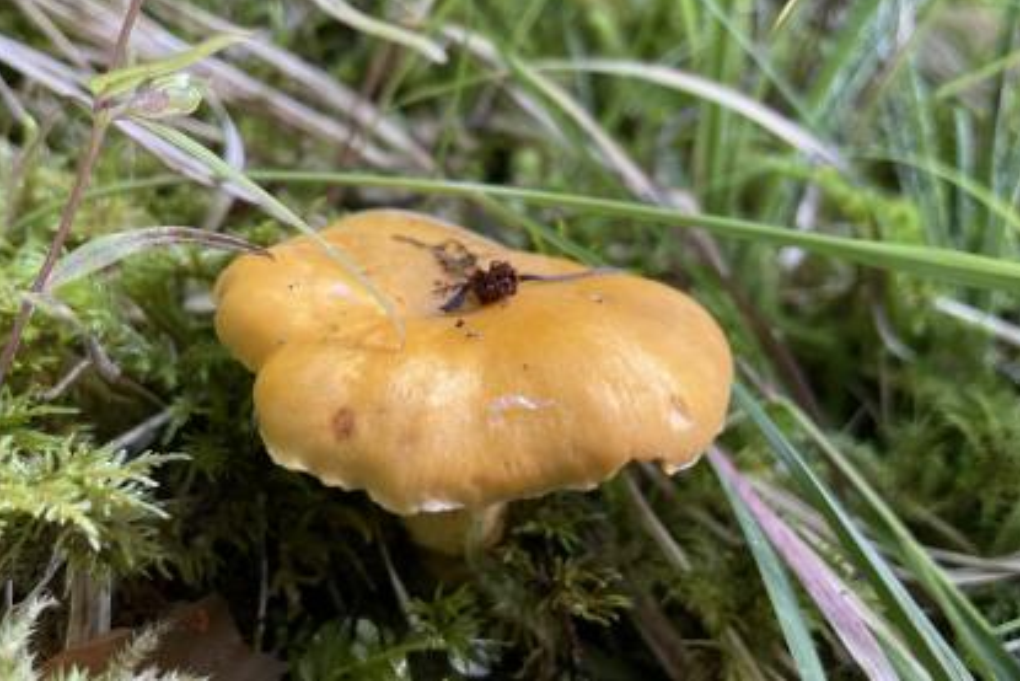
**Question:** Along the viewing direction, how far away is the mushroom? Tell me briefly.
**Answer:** From where the picture was taken, the mushroom is about 177 mm away.

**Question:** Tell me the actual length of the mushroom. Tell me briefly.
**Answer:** The longest measurement of the mushroom is around 56 mm.

